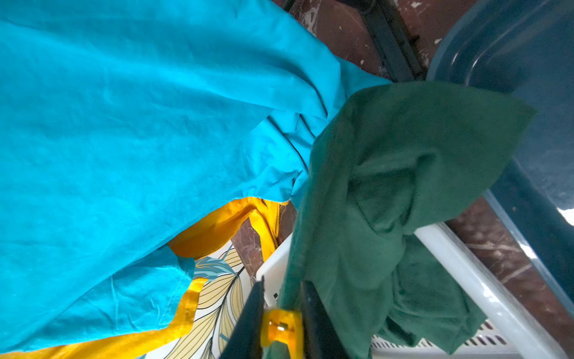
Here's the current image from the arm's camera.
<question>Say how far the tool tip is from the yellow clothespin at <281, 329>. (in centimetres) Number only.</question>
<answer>1.8</answer>
